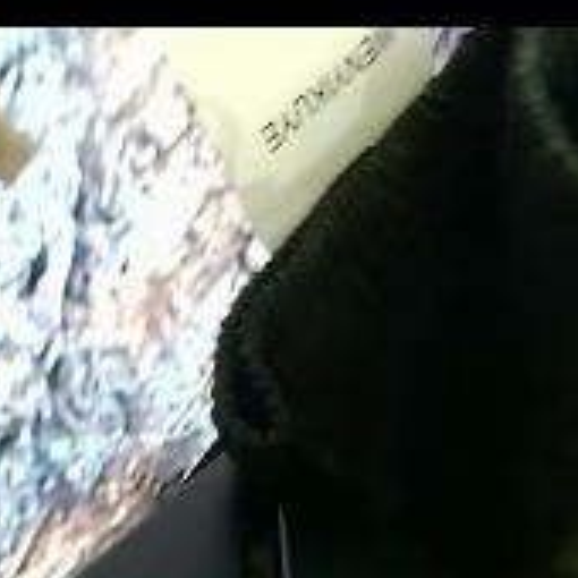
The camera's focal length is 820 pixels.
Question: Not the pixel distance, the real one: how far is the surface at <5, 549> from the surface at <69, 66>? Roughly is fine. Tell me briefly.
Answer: Approximately 0.10 meters.

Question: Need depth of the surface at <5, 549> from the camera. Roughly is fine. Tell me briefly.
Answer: 0.16 meters from the camera.

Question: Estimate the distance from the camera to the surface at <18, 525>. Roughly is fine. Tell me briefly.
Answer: 0.17 meters from the camera.

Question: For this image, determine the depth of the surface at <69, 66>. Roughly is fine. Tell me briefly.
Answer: It's 0.16 meters away.

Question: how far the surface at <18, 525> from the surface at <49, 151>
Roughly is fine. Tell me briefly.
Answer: The distance is about 0.08 meters.

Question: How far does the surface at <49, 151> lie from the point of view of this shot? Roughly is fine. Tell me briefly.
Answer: That's 0.16 meters.

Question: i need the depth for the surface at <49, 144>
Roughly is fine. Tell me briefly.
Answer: It's about 0.16 meters away.

